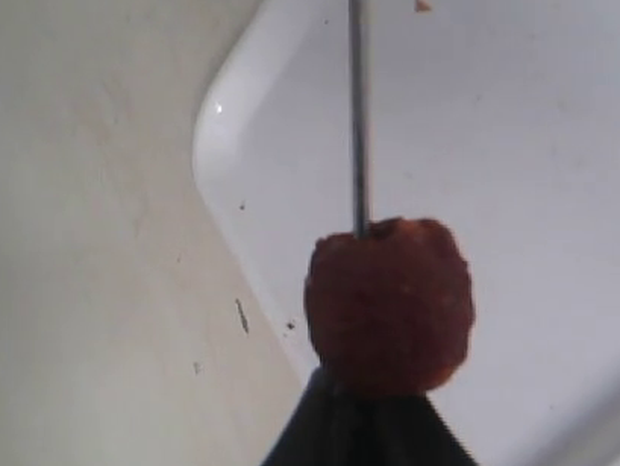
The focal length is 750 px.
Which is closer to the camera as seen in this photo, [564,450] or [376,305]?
[376,305]

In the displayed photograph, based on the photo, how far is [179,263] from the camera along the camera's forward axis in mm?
302

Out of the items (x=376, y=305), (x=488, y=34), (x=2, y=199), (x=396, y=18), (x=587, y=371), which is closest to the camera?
(x=376, y=305)

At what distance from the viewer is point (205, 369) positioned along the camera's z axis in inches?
11.21

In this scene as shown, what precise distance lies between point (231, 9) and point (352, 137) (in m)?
0.093

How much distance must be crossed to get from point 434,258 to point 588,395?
0.330 feet

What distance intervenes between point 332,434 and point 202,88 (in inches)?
9.05

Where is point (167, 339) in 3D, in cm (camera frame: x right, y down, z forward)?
(-5.7, 4.2, 30.3)

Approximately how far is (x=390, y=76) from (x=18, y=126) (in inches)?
10.24

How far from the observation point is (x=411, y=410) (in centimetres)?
9.9

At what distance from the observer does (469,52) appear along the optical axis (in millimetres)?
211

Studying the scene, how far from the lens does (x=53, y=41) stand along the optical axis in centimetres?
39.8

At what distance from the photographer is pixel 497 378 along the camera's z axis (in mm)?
196

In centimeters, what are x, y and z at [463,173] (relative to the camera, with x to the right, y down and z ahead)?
(4.3, -1.7, 20.9)

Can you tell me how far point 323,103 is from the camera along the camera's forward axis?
251 millimetres

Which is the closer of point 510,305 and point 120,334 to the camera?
point 510,305

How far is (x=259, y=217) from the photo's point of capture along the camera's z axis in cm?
26.7

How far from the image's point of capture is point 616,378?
0.174 meters

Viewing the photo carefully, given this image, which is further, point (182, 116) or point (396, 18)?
point (182, 116)

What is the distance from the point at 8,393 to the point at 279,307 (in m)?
0.207

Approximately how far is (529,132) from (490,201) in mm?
21

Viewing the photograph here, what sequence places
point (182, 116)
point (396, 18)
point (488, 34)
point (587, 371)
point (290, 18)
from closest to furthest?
point (587, 371), point (488, 34), point (396, 18), point (290, 18), point (182, 116)

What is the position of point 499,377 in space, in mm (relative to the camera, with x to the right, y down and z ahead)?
(50, 38, 196)
